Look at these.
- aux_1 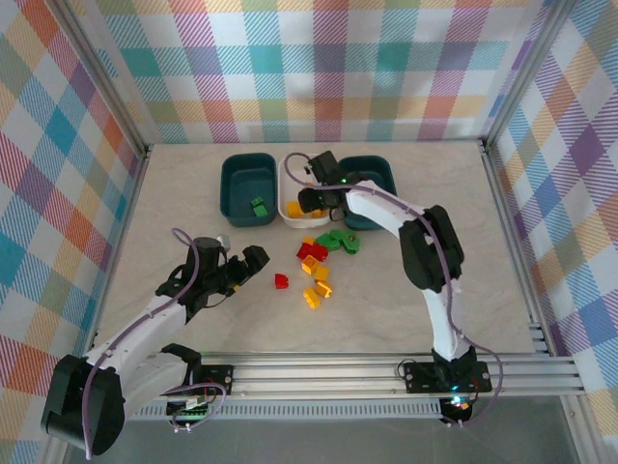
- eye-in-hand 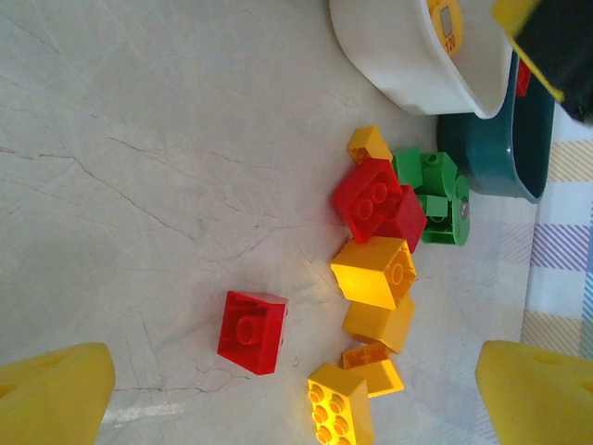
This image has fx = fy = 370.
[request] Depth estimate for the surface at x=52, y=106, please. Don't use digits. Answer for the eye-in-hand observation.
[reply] thirteen centimetres
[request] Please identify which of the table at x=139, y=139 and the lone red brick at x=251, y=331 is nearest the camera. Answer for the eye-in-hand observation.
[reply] the table
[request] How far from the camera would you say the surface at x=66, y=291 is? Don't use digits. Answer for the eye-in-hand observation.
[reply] thirteen centimetres
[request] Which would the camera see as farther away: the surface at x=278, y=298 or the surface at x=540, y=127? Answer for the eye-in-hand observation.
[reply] the surface at x=540, y=127
